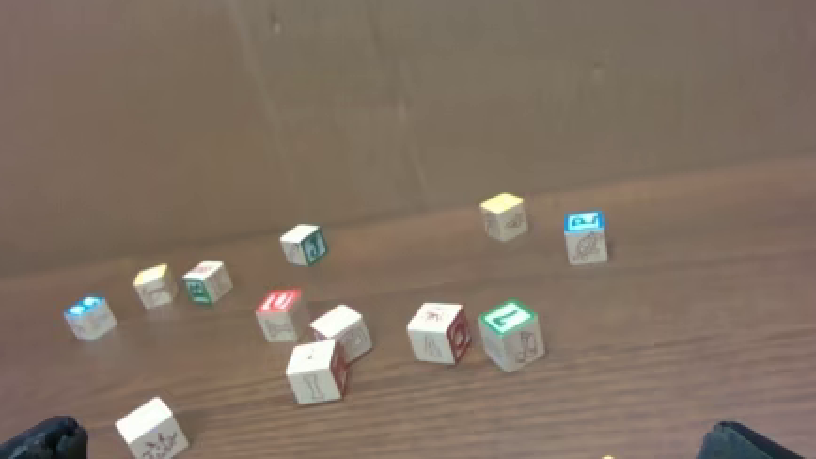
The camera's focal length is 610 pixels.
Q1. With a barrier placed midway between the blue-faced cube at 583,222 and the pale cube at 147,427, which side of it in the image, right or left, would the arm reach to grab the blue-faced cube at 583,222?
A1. right

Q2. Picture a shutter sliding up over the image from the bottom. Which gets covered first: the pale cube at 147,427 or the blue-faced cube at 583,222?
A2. the pale cube

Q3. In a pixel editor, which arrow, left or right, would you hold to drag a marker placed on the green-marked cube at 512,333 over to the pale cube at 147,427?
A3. left

